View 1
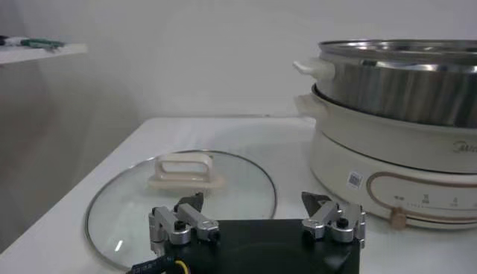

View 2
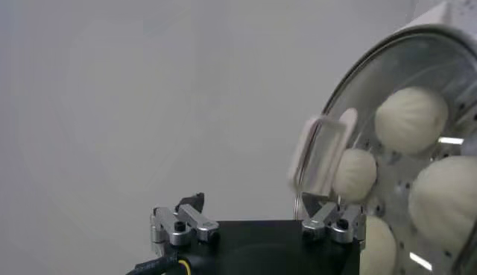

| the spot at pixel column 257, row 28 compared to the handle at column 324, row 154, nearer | The handle at column 324, row 154 |
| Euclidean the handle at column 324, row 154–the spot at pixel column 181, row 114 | 0.328m |
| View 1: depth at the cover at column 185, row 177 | 0.374m |
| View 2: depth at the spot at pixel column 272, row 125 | 0.572m |
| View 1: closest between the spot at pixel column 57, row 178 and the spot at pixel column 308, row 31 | The spot at pixel column 308, row 31 |
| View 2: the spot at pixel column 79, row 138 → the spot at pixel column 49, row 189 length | 0.124m |
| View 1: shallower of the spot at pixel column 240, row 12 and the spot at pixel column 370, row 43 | The spot at pixel column 370, row 43 |
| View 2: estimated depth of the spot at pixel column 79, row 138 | 0.535m |
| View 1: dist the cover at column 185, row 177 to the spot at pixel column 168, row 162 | 0.036m |
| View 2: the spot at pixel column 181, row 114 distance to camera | 0.554m |
